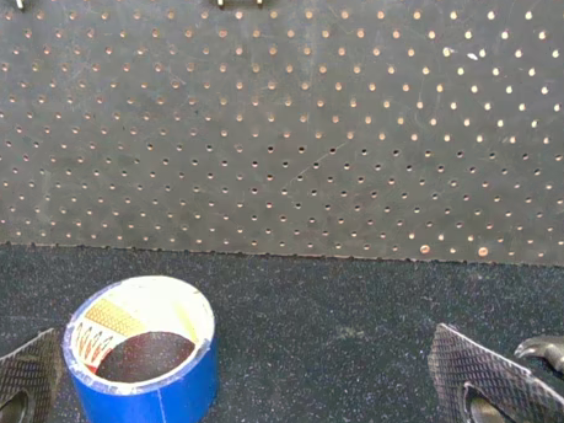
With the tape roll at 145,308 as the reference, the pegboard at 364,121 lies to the right in the picture.
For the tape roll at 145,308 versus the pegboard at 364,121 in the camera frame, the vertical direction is down.
